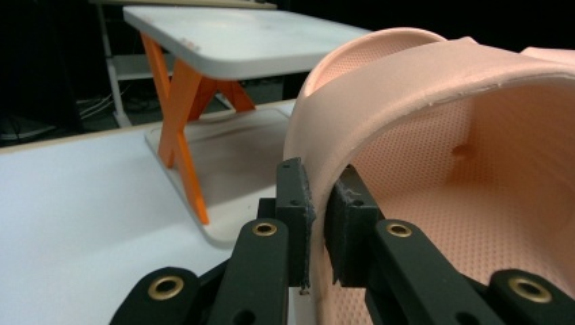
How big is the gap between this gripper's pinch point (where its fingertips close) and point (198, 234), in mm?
209

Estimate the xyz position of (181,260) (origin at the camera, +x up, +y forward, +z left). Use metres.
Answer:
(-0.087, 0.261, 0.095)

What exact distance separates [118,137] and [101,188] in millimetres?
122

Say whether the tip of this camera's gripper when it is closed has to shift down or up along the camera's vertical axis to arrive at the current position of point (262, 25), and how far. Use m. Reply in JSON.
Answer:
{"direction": "up", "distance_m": 0.162}

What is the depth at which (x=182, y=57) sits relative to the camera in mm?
215

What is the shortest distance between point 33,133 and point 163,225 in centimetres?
184.4

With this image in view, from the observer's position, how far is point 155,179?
0.352 meters

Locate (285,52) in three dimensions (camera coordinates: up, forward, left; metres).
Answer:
(0.081, 0.216, 0.002)

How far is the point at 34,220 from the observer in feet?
0.920

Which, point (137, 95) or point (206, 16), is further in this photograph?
point (137, 95)

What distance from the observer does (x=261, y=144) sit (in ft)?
1.423

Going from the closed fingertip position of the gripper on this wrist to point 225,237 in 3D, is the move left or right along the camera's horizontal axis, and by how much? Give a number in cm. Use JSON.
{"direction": "left", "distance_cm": 6.8}

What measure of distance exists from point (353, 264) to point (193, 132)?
0.406 meters

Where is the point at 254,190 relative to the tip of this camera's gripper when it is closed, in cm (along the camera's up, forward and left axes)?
(-2.5, 23.0, 4.8)

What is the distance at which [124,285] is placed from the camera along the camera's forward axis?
0.235 m

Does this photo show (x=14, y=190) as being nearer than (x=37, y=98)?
Yes

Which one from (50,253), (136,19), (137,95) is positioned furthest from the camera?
(137,95)

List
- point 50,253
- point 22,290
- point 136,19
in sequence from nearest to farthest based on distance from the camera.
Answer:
1. point 22,290
2. point 50,253
3. point 136,19

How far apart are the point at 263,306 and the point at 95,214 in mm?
312

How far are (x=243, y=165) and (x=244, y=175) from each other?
2.1 cm

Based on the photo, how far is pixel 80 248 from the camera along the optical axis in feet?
0.853

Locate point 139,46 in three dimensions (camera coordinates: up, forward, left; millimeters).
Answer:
(742, 1867, 948)

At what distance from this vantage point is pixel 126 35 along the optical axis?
1792 mm

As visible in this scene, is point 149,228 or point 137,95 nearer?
point 149,228

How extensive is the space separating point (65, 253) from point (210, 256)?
12.4cm

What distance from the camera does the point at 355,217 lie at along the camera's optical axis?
7.4 cm

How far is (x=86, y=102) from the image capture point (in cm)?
200.1
